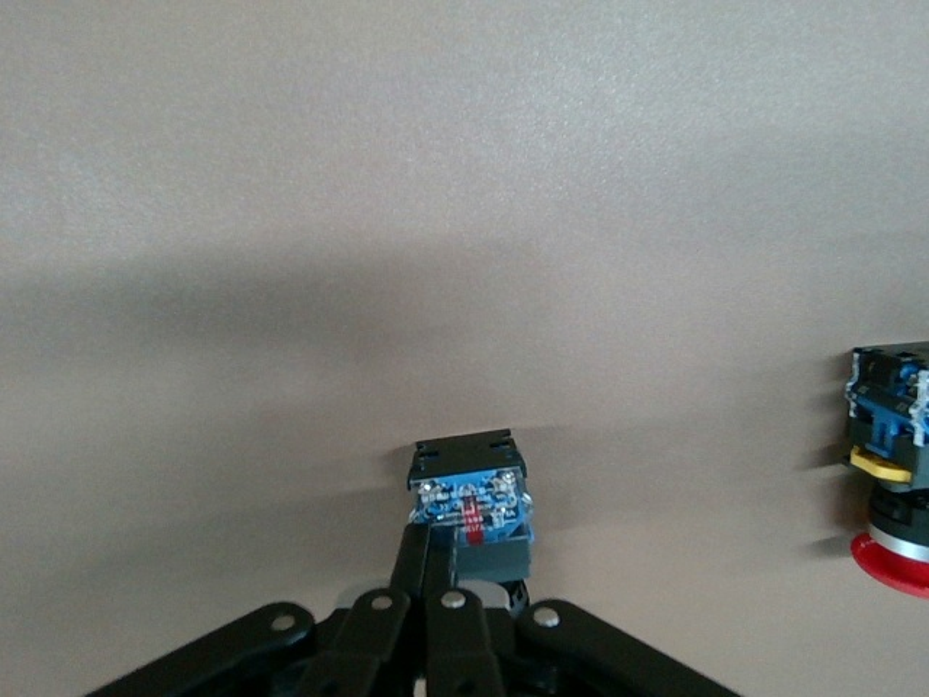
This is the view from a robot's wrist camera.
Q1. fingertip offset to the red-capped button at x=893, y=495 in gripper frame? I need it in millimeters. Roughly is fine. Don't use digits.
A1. right: one hundred forty-six millimetres, up: twelve millimetres, forward: thirteen millimetres

